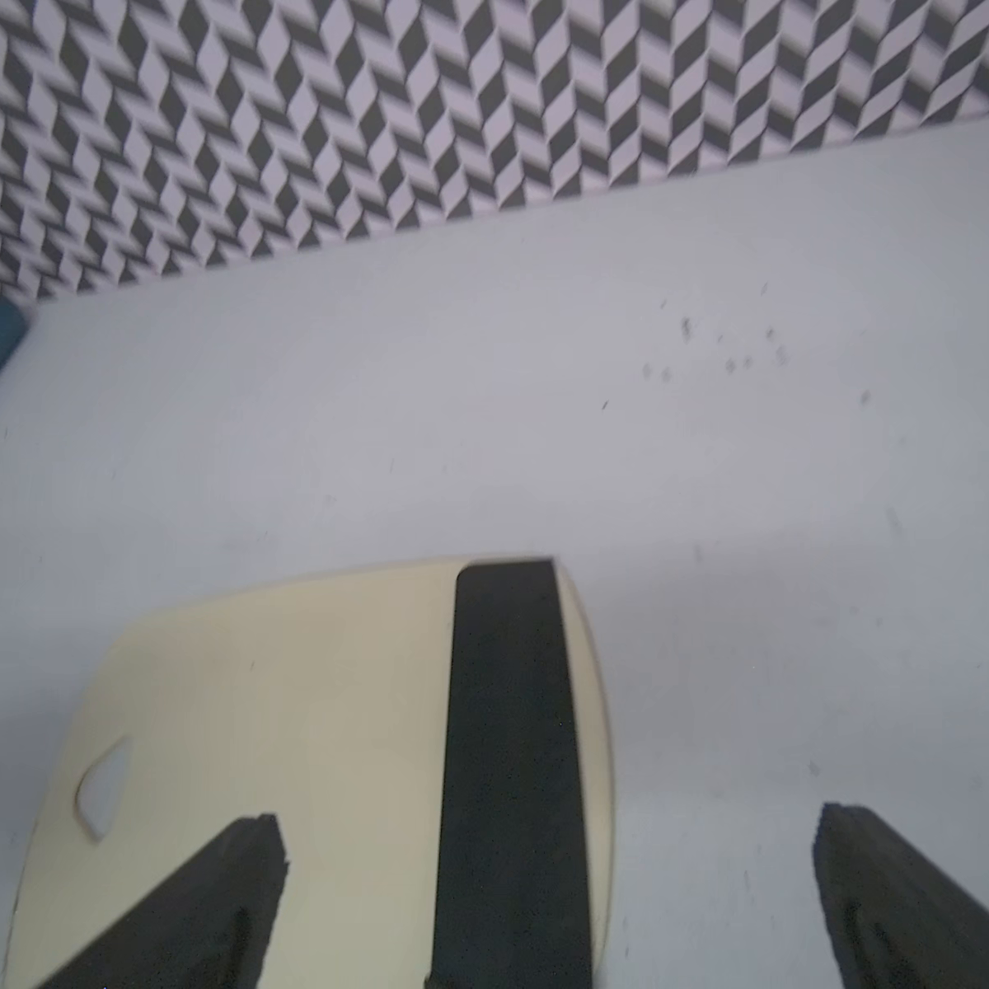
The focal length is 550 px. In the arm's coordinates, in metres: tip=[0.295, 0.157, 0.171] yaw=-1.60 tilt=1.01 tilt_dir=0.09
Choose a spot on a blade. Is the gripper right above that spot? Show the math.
Blade: pixel (512, 726)
Spot straight below the gripper: (568, 845)
Offset right in the image ~ -0.022 m
Offset up in the image ~ 0.044 m
Image right, in the arm's axes = (cos(yaw), sin(yaw)) = (cos(-1.60), sin(-1.60)) = (-0.029, -1.000)
Image up, in the arm's axes = (-sin(yaw), cos(yaw)) = (1.000, -0.029)
Move = offset right * image right + offset up * image up = -0.022 * (-0.029, -1.000) + 0.044 * (1.000, -0.029) = (0.045, 0.021) m
Target = tip + move = (0.295, 0.157) + (0.045, 0.021) = (0.340, 0.178) m
Distance to move = sqrt(0.045**2 + 0.021**2) = 0.050 m
Lined up (within 0.02 m)? 0.050 >= 0.02, so no
